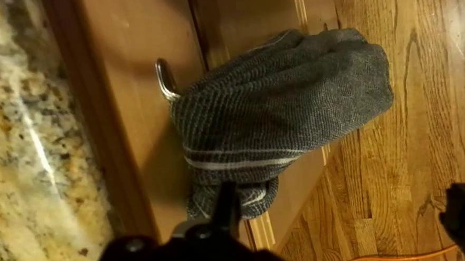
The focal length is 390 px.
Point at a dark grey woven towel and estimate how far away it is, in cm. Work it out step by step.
Pixel: (301, 89)
Opposite edges: (228, 63), (303, 153)
Span in the image = sqrt((303 - 228)^2 + (153 - 63)^2) = 117 px
True span: about 10.3 cm
Depth = focal length * true span / span in the image = 390 * 10.3 / 117 = 34.3 cm
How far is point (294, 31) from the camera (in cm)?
45.9
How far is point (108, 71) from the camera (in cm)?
21.4
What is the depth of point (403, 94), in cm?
96.1
